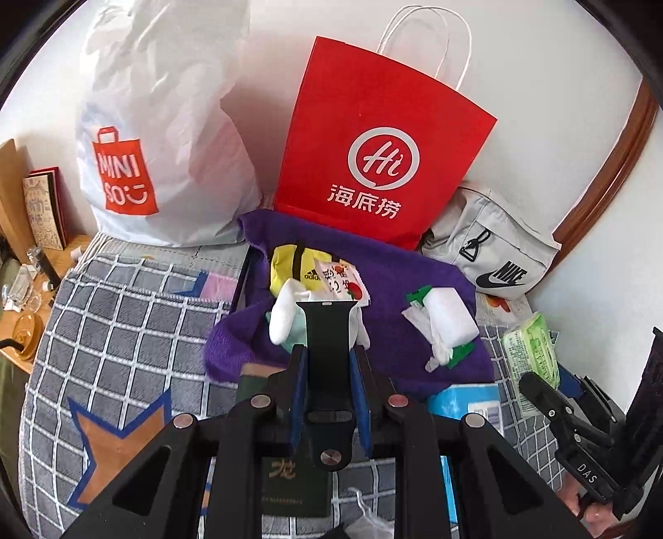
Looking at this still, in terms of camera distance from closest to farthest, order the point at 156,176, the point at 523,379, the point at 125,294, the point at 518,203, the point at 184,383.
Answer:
the point at 523,379 → the point at 156,176 → the point at 184,383 → the point at 125,294 → the point at 518,203

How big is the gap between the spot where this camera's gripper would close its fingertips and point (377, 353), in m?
0.177

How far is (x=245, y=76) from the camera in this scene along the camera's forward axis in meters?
0.252

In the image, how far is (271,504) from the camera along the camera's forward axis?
0.127 m

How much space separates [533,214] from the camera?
0.462 m

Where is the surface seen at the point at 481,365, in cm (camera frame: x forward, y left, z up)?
(29.6, -21.4, -10.6)

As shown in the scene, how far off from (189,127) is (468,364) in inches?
16.49

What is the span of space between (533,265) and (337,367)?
1.647 ft

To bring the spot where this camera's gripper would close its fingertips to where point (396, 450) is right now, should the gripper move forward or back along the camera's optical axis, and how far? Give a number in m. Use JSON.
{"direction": "back", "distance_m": 0.068}

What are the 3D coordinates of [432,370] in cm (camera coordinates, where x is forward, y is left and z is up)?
(29.4, -13.3, -10.4)

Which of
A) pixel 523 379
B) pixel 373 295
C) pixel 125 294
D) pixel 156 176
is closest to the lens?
pixel 523 379

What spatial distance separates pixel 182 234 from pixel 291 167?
0.500 ft

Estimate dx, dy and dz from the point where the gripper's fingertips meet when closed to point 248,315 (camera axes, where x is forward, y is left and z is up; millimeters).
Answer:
(106, 76, 9)

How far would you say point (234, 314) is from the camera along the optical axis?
230 mm

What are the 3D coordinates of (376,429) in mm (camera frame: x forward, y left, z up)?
(69, -15, -43)

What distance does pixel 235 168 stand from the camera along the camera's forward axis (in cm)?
24.8

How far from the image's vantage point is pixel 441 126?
0.225 meters

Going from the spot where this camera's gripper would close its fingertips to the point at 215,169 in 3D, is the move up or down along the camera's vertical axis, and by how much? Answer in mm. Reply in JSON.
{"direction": "up", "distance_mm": 152}

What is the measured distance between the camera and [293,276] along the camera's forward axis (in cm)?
29.1

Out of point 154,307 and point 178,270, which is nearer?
point 154,307

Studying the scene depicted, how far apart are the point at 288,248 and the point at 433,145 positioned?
0.216 m

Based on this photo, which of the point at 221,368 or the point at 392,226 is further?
the point at 392,226

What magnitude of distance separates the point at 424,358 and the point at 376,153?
258 millimetres

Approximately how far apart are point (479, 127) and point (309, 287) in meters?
0.287

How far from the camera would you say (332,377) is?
0.116m

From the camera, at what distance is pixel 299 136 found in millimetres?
247

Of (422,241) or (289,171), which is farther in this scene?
(422,241)
